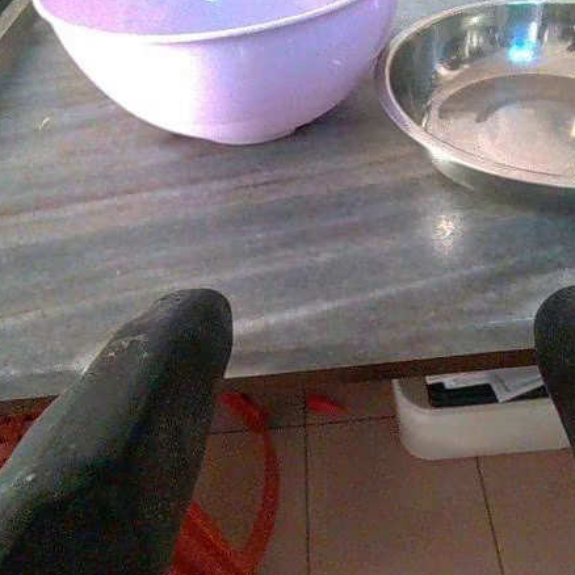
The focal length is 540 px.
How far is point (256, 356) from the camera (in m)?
0.16
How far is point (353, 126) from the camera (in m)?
0.23
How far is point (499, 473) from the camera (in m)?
0.84
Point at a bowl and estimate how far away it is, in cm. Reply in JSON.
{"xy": [221, 58], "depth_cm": 16.5}
